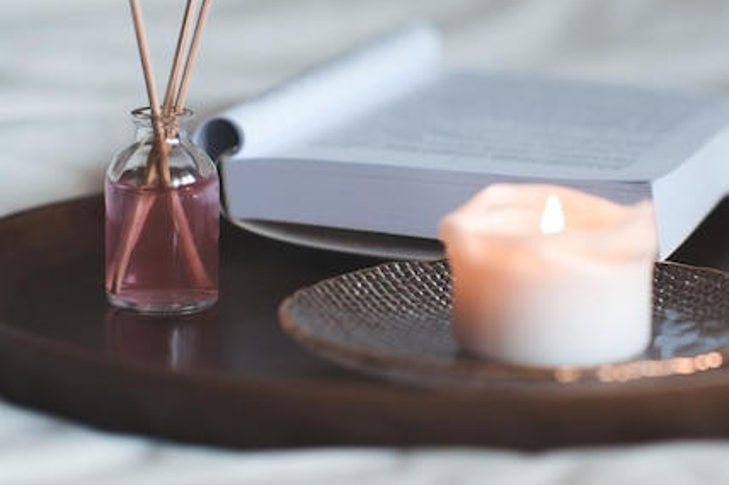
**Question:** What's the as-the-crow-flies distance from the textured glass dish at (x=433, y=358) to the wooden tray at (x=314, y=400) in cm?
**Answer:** 4.8 centimetres

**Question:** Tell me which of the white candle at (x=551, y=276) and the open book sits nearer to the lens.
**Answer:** the white candle

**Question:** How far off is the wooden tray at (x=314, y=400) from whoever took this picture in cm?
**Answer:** 72.3 centimetres

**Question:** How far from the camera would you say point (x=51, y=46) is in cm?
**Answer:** 121.6 centimetres

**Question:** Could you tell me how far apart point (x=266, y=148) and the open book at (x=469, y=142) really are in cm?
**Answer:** 8.5 centimetres

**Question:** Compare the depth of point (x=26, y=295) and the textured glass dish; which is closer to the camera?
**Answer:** the textured glass dish

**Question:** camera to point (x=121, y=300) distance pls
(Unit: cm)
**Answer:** 83.9 centimetres

